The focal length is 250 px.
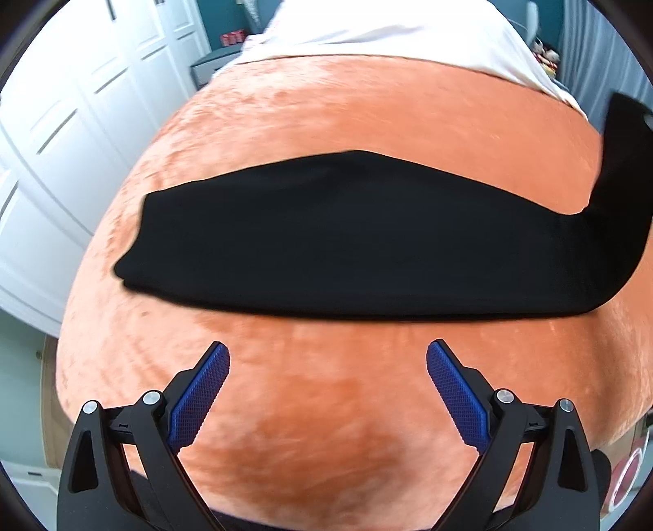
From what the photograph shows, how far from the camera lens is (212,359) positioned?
0.307 feet

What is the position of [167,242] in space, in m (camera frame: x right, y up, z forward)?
(-0.202, 0.038, 0.270)

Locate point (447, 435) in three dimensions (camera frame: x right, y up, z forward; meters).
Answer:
(0.098, -0.134, 0.160)

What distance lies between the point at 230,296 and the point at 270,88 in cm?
56.4

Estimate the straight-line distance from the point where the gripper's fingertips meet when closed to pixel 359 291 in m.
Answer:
0.099

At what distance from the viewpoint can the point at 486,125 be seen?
1.223ft

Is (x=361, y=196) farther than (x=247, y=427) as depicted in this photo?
Yes

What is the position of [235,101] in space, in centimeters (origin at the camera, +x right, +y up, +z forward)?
(-22.8, 41.9, 48.6)

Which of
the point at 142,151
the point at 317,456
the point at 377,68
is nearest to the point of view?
the point at 317,456

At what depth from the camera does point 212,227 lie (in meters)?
0.271

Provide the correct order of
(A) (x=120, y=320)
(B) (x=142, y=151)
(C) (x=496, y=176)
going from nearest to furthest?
(A) (x=120, y=320) < (C) (x=496, y=176) < (B) (x=142, y=151)

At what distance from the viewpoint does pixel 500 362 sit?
0.599ft

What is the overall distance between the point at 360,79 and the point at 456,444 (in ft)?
2.357

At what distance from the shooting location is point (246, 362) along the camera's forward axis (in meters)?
0.207

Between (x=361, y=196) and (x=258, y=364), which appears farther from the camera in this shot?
(x=361, y=196)

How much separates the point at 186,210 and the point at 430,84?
0.630 meters

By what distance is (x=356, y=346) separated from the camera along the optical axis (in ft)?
0.679

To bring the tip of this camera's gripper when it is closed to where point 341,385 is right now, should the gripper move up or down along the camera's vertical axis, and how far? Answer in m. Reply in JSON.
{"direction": "down", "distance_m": 0.057}

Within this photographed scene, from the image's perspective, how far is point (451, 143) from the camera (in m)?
0.340

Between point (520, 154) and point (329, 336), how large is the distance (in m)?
0.465

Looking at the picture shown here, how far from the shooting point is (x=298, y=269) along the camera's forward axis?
23.8 centimetres

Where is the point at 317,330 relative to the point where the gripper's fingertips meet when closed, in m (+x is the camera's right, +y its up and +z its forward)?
(-0.009, -0.015, 0.086)

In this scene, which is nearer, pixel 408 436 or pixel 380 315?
pixel 408 436

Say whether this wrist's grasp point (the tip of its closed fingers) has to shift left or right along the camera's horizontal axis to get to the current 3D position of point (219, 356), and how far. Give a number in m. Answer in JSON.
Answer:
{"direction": "left", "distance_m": 0.048}

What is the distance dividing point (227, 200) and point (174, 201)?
0.310 ft

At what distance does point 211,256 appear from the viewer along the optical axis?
25.5 cm

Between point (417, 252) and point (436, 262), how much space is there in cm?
2.1
